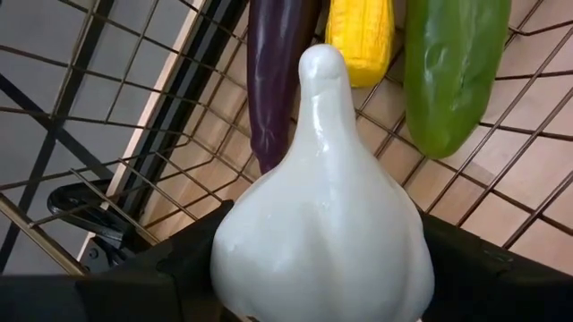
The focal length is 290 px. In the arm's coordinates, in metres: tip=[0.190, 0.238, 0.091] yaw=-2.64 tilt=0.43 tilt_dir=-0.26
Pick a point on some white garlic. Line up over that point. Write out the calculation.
White garlic: at (323, 224)
Where the gripper would land: (315, 214)
Offset right in the image ≈ 0.012 m
Offset up in the image ≈ 0.009 m (measured in the arm's xy plane; from this camera angle, the point appears below the landing spot)
Image right, in the arm's axes = (cos(yaw), sin(yaw)) = (cos(-2.64), sin(-2.64)) = (-0.877, -0.481)
Image up, in the arm's axes = (-sin(yaw), cos(yaw)) = (0.481, -0.877)
Move = offset right * image right + offset up * image up = 0.012 * (-0.877, -0.481) + 0.009 * (0.481, -0.877) = (-0.006, -0.014) m
Goal = tip + move = (0.190, 0.238) + (-0.006, -0.014) = (0.184, 0.224) m
Length of the move = sqrt((-0.006)^2 + (-0.014)^2) = 0.015 m
Lined up before the move (within 0.02 m)? 0.015 < 0.02, so yes
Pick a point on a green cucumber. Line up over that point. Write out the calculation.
Green cucumber: at (452, 72)
Where the gripper would land: (315, 214)
Offset right in the image ≈ 0.056 m
Offset up in the image ≈ 0.062 m
Image right, in the arm's axes = (cos(yaw), sin(yaw)) = (cos(-2.64), sin(-2.64)) = (-0.877, -0.481)
Image up, in the arm's axes = (-sin(yaw), cos(yaw)) = (0.481, -0.877)
Move = offset right * image right + offset up * image up = 0.056 * (-0.877, -0.481) + 0.062 * (0.481, -0.877) = (-0.019, -0.081) m
Goal = tip + move = (0.190, 0.238) + (-0.019, -0.081) = (0.171, 0.157) m
Length of the move = sqrt((-0.019)^2 + (-0.081)^2) = 0.083 m
Lined up before the move (within 0.02 m)? 0.083 >= 0.02, so no
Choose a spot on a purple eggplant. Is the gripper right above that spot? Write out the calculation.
Purple eggplant: at (273, 72)
Where the gripper would land: (315, 214)
Offset right in the image ≈ -0.039 m
Offset up in the image ≈ 0.070 m
Image right, in the arm's axes = (cos(yaw), sin(yaw)) = (cos(-2.64), sin(-2.64)) = (-0.877, -0.481)
Image up, in the arm's axes = (-sin(yaw), cos(yaw)) = (0.481, -0.877)
Move = offset right * image right + offset up * image up = -0.039 * (-0.877, -0.481) + 0.070 * (0.481, -0.877) = (0.068, -0.043) m
Goal = tip + move = (0.190, 0.238) + (0.068, -0.043) = (0.258, 0.195) m
Length of the move = sqrt(0.068^2 + (-0.043)^2) = 0.080 m
Lined up (within 0.02 m)? 0.080 >= 0.02, so no
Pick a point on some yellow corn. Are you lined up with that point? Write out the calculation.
Yellow corn: at (360, 35)
Where the gripper would land: (315, 214)
Offset right in the image ≈ 0.012 m
Offset up in the image ≈ 0.084 m
Image right, in the arm's axes = (cos(yaw), sin(yaw)) = (cos(-2.64), sin(-2.64)) = (-0.877, -0.481)
Image up, in the arm's axes = (-sin(yaw), cos(yaw)) = (0.481, -0.877)
Move = offset right * image right + offset up * image up = 0.012 * (-0.877, -0.481) + 0.084 * (0.481, -0.877) = (0.030, -0.079) m
Goal = tip + move = (0.190, 0.238) + (0.030, -0.079) = (0.220, 0.159) m
Length of the move = sqrt(0.030^2 + (-0.079)^2) = 0.085 m
Lined up (within 0.02 m)? 0.085 >= 0.02, so no
